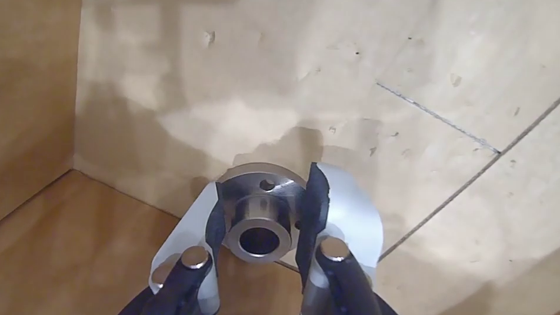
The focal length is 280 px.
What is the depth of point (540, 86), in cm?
9.5
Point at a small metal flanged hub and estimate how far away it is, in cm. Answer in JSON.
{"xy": [260, 195], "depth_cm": 12.4}
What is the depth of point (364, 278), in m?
0.08
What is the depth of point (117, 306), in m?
0.12
